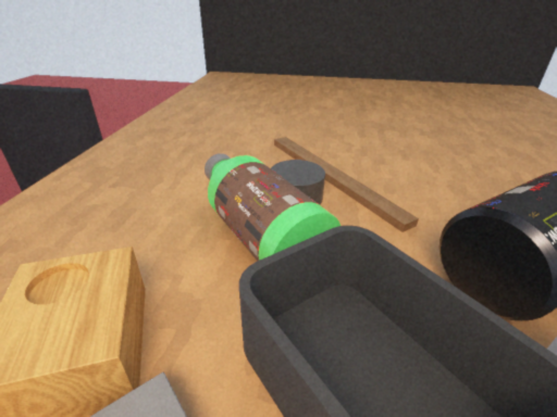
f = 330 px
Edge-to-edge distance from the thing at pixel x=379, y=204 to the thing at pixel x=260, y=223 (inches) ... 3
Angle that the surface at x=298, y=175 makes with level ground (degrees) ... 0
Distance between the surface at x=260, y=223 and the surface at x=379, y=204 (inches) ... 6
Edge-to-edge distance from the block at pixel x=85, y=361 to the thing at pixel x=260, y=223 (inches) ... 3
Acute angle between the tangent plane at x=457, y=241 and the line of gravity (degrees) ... 0
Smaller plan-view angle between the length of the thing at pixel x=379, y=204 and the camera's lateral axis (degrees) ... 59
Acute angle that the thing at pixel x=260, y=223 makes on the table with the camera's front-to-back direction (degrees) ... 33
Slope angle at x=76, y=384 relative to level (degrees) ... 90
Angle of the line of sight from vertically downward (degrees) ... 56
